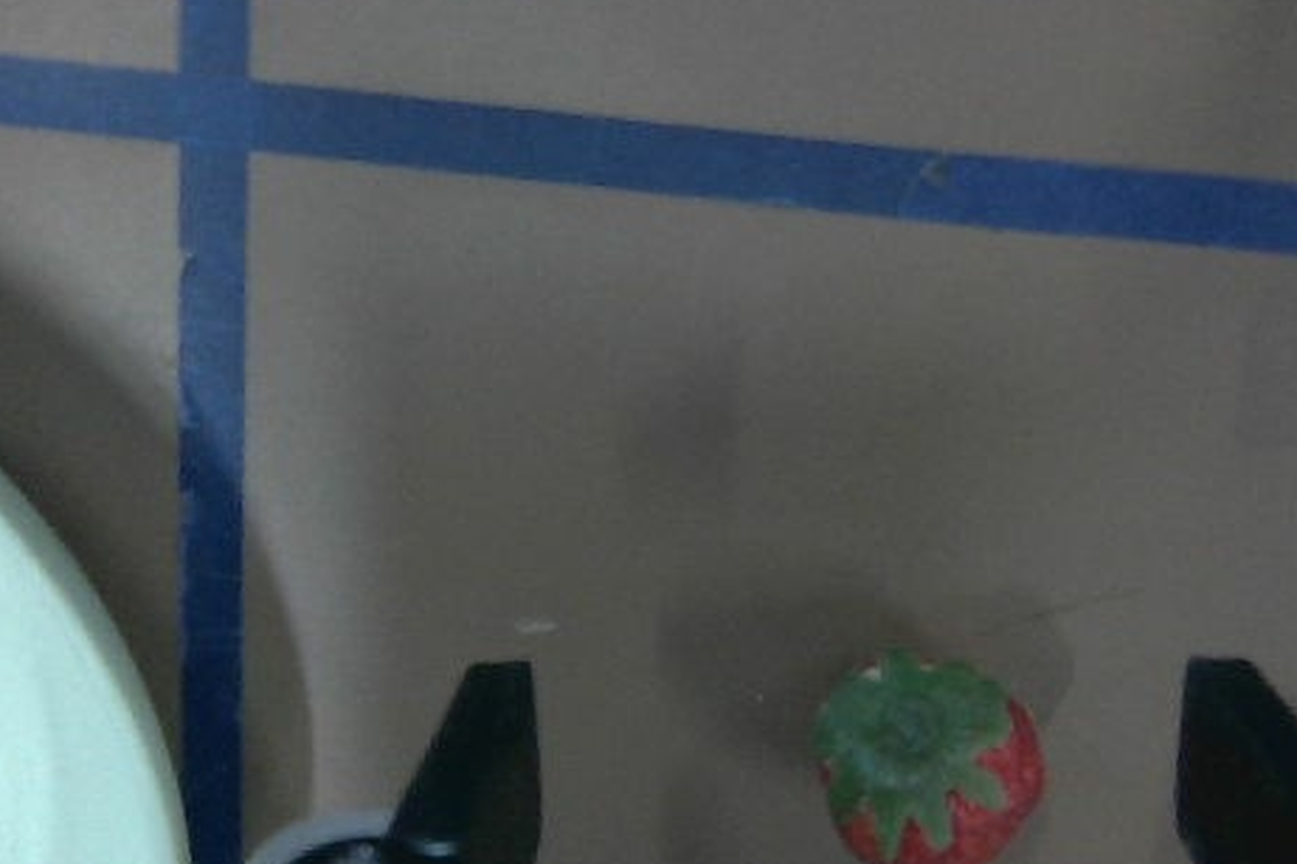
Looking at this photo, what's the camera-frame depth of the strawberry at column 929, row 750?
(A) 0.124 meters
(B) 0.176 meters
B
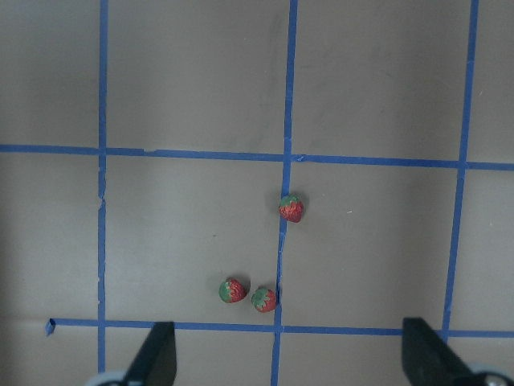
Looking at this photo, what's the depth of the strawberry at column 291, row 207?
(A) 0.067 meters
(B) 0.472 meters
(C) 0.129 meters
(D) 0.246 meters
B
